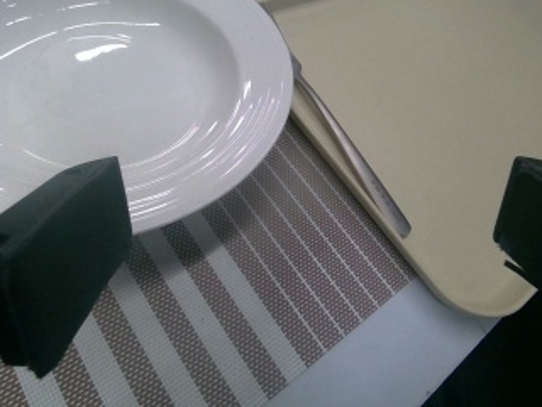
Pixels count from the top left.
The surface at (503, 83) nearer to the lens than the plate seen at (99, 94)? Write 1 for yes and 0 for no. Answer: 0
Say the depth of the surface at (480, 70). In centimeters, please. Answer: 29.3 cm
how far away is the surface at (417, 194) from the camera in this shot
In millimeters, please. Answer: 228 mm
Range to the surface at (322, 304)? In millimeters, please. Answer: 189 mm
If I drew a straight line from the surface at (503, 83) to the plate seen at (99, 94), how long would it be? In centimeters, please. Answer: 30.2 cm
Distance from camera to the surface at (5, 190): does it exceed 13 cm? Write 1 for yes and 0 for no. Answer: 1
